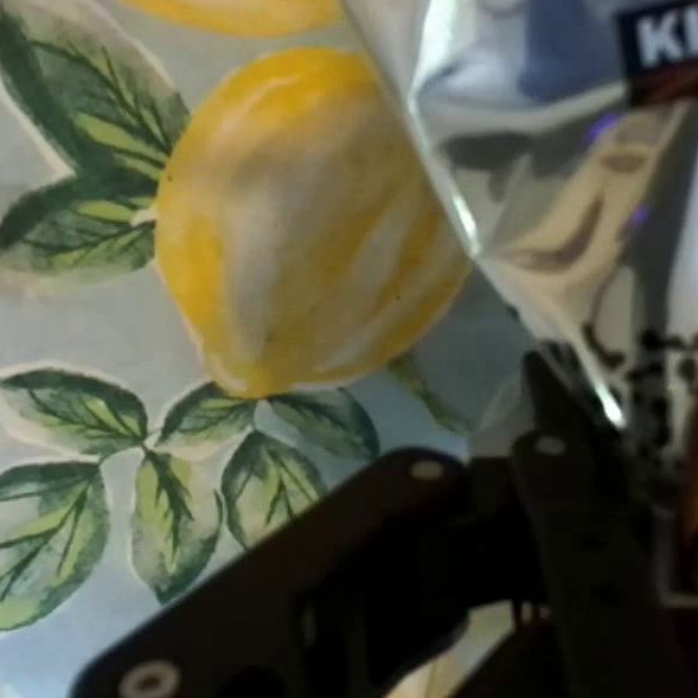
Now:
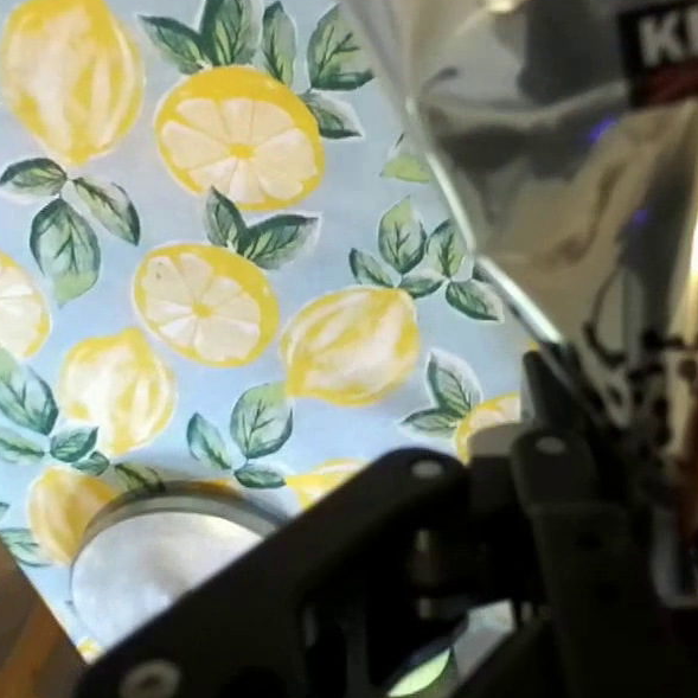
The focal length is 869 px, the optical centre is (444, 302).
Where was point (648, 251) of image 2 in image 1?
moved
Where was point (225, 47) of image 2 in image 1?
out of view
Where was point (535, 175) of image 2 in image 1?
moved
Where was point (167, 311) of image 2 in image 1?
out of view
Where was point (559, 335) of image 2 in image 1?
moved
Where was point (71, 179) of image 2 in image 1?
out of view
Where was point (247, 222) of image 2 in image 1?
out of view
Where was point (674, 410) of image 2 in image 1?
moved
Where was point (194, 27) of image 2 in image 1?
out of view
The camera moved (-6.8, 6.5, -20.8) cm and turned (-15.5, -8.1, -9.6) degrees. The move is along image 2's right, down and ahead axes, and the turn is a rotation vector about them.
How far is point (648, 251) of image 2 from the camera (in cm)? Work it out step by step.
Match in image 1: it moved, so can't triangulate
Depth by eye ≈ 12.0 cm
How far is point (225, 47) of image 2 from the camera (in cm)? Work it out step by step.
Match in image 1: out of view, so can't triangulate
Depth by eye ≈ 40.8 cm
